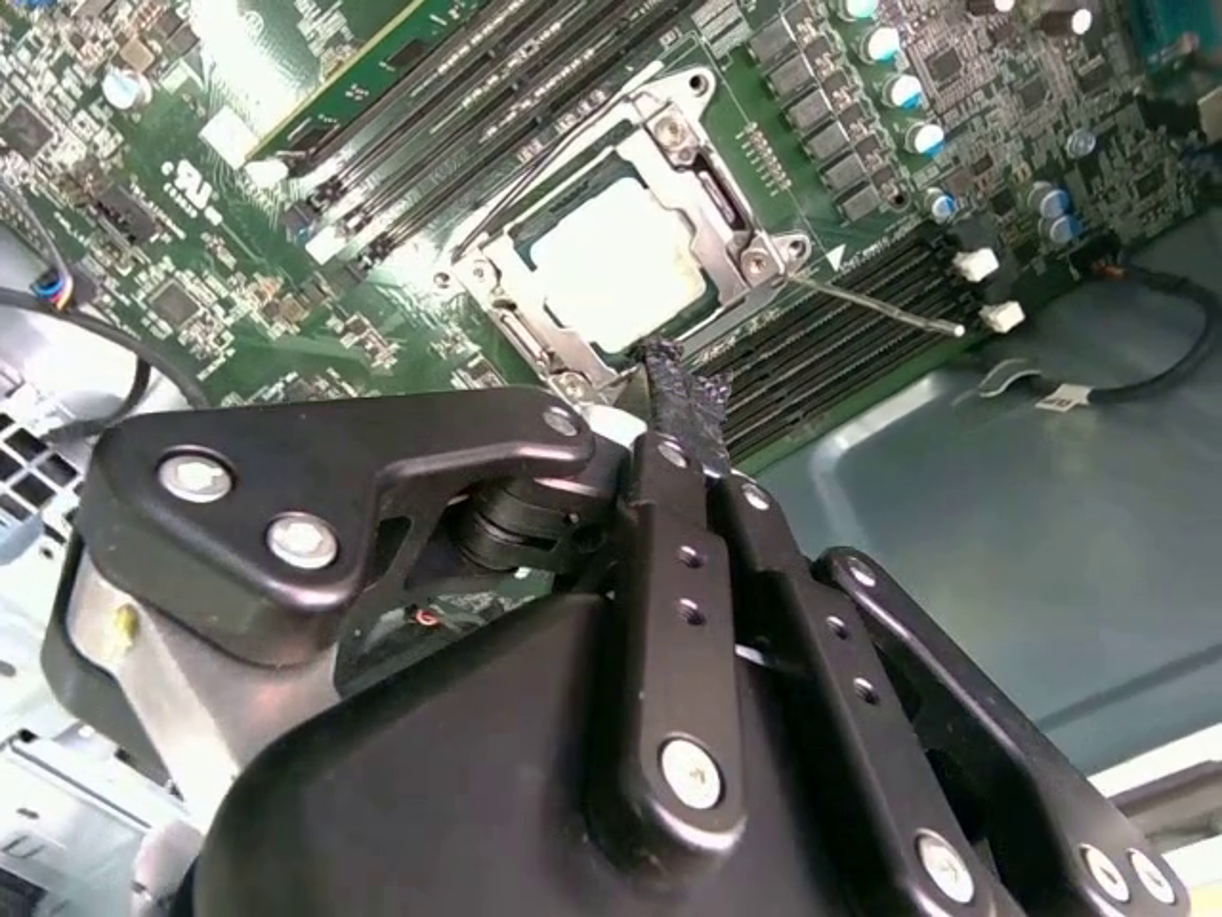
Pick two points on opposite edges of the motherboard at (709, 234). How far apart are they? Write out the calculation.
Actual size ≈ 33.7 cm
Edge pixels: (54, 234), (1159, 234)
Size in the image = 1159 − 54 = 1105 px
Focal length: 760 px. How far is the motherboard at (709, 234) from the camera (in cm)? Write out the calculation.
Depth = focal length × actual size ÷ size in the image = 760 × 33.7 ÷ 1105 = 23.2 cm
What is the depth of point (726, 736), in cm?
6.8
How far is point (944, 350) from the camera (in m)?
0.247
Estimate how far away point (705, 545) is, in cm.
9.8
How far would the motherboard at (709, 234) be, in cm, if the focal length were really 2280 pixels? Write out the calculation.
Depth = focal length × actual size ÷ size in the image = 2280 × 33.7 ÷ 1105 = 69.5 cm
